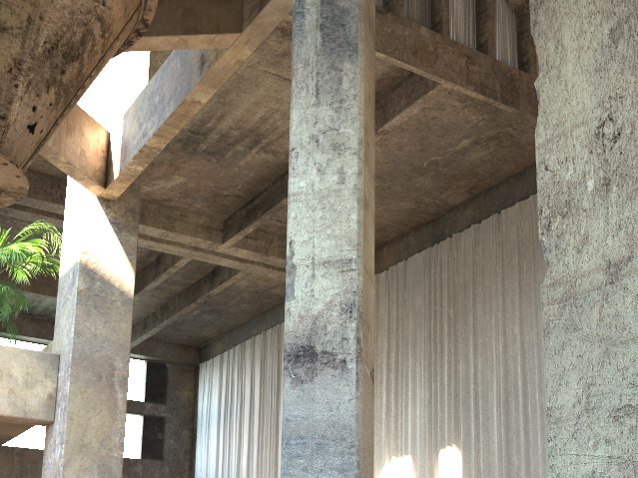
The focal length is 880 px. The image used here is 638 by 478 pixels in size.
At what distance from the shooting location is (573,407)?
3.17 metres

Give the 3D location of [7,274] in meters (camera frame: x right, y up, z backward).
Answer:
(-7.57, -0.89, -21.65)

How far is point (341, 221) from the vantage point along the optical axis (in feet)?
12.2

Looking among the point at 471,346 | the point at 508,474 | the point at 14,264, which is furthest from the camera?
the point at 471,346

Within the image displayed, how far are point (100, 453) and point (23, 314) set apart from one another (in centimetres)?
1778

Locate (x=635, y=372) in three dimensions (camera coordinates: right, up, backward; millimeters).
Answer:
(1092, -456, -2979)

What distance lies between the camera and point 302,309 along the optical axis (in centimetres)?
361

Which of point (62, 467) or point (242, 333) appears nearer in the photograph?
point (62, 467)

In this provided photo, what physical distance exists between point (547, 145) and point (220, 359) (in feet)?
75.7

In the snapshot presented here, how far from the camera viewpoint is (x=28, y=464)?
24.2 meters

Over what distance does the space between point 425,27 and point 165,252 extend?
9.25 metres

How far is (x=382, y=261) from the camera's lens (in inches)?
788

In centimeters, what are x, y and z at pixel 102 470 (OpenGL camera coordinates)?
(-216, -228, -852)

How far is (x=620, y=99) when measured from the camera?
3380 mm

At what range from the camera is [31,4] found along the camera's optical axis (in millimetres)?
4471

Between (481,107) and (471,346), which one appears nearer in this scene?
(481,107)

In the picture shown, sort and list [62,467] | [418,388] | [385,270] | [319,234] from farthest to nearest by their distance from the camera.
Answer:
[385,270], [418,388], [62,467], [319,234]

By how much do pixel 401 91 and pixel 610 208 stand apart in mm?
10962

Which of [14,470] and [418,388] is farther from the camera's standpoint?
[14,470]

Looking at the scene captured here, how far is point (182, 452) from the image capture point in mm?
26696

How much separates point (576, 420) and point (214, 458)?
2295 cm

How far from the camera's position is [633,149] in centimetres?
326

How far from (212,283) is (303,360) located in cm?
1820
